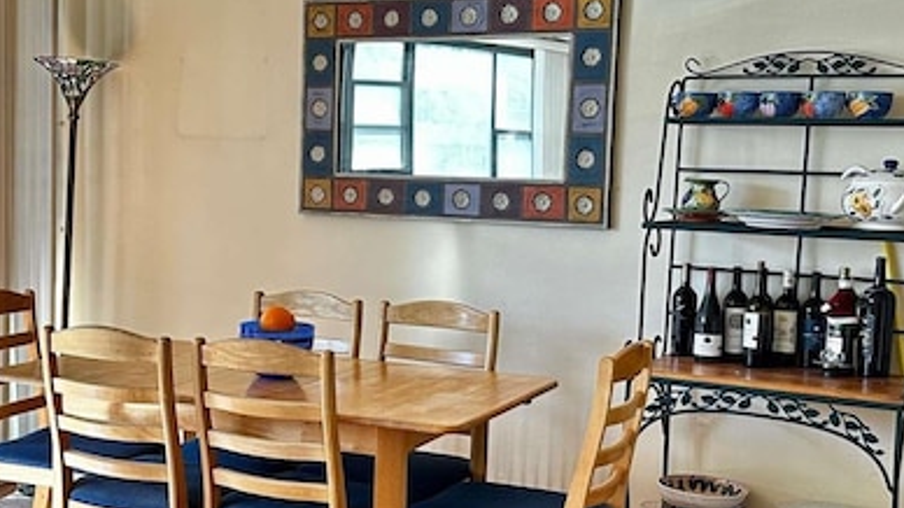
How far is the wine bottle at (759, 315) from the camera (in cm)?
398.6
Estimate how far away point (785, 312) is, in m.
4.03
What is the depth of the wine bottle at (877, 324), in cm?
388.3
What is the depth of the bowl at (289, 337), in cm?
384.9
